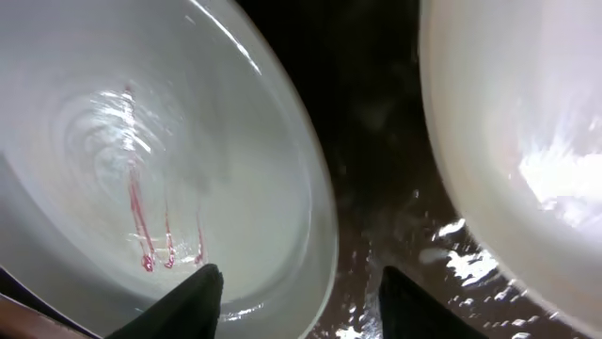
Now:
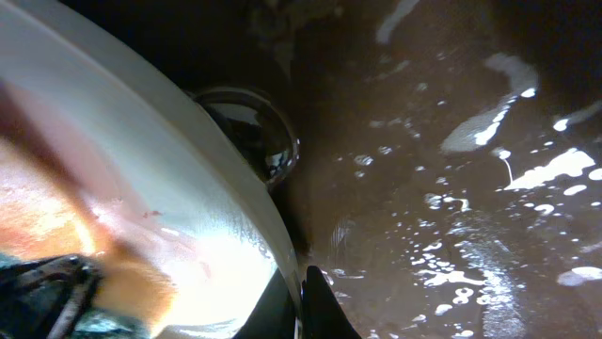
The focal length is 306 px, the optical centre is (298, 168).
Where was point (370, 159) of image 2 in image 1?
moved
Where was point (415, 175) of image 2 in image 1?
moved
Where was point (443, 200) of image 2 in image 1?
moved
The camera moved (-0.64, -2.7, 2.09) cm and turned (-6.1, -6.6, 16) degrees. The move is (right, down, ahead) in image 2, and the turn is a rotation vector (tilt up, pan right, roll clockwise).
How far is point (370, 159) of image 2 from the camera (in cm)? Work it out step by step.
Same point in image 1: it moved, so can't triangulate
Depth ≈ 7.0 cm
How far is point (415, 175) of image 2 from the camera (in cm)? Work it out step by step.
Same point in image 1: it moved, so can't triangulate
Depth ≈ 7.0 cm
